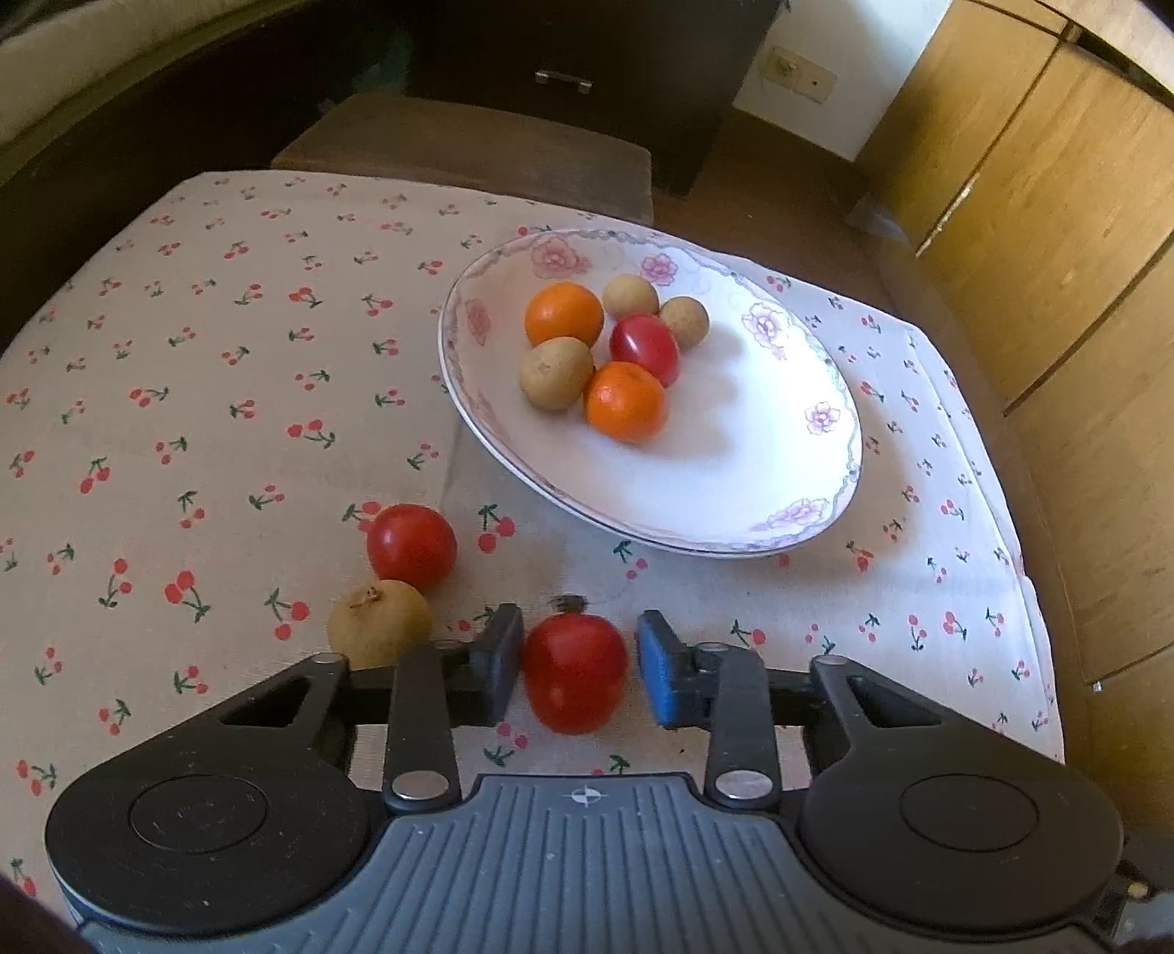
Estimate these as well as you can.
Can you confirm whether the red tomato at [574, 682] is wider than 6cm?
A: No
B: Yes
A

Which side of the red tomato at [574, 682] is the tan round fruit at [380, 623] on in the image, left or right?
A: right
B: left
B

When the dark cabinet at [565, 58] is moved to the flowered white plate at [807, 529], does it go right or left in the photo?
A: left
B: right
B

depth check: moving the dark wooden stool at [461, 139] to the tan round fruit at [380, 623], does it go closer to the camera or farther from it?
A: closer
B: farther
A

